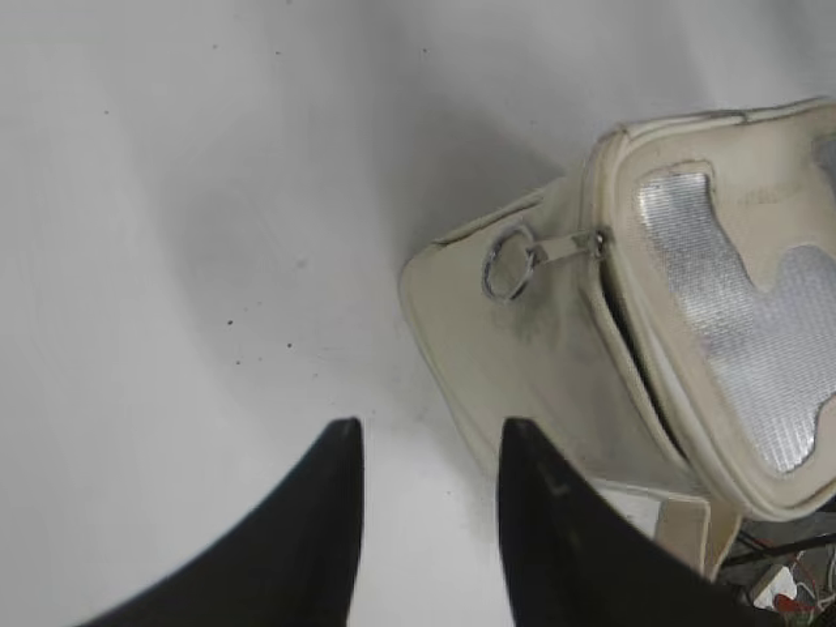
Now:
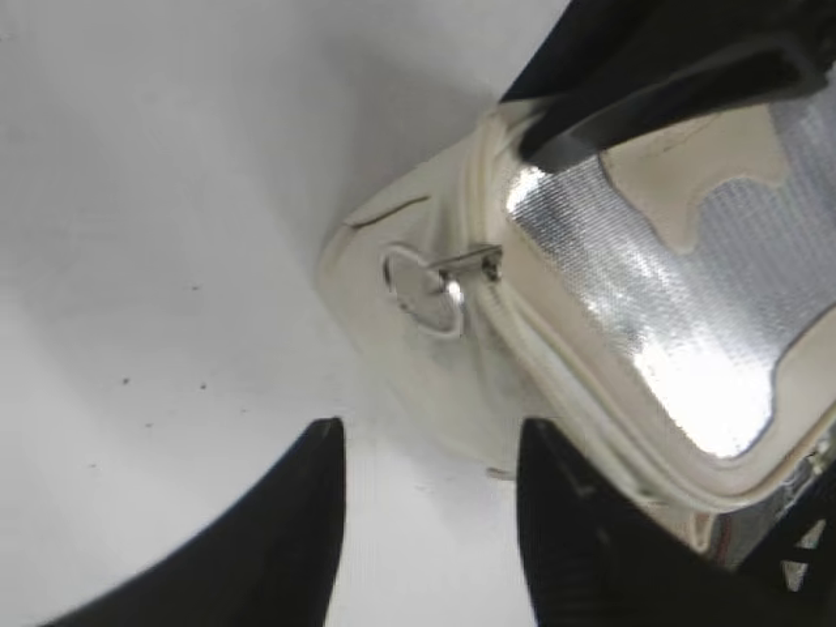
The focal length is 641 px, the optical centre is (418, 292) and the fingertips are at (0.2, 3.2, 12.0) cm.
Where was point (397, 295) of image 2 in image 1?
[490, 281]
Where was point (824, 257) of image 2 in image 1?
out of view
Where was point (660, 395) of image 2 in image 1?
[731, 402]
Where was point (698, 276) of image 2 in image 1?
[771, 315]
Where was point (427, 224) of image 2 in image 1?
[540, 217]
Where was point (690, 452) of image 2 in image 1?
[750, 459]
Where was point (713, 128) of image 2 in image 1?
[798, 199]
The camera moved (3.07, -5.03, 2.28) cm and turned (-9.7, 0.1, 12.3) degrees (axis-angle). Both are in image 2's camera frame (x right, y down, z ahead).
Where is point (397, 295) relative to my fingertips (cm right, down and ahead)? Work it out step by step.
Match in image 1: (490, 281)
Lens distortion: small
Without the rotation = (490, 281) rotated by (9.7, -0.1, -12.3) degrees = (474, 157)
Disparity in y = 157 - 295 = -138 px
Pixels from centre = 157 - 292 = -135 px
Depth = (focal length * move down - pixels from centre * move ahead) / disparity = (641 * (-5.03) - (-135) * 2.28) / (-138) = (-3224.23 - (-307.8)) / (-138) = -2916.43 / (-138) = 21.1 cm
Right of the camera = (x - centre x) * depth / focal length = (397 - 418) * 21.1 / 641 = -0.7 cm
Down from the camera = (y - centre y) * depth / focal length = (295 - 292) * 21.1 / 641 = 0.1 cm
Offset = (right, down, depth) - fingertips = (-0.7, 0.1, 21.1) - (0.2, 3.2, 12.0) = (-0.9, -3.1, 9.1) cm
Between the fingers? no
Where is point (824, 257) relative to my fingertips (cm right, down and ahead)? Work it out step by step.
Match in image 1: out of view, so can't triangulate
Depth ≈ 22.5 cm
Right of the camera ≈ 14.1 cm
Down from the camera ≈ -1.2 cm
Offset = (right, down, depth) - fingertips = (14.1, -1.2, 22.5) - (0.2, 3.2, 12.0) = (13.9, -4.4, 10.5) cm
Between the fingers? no
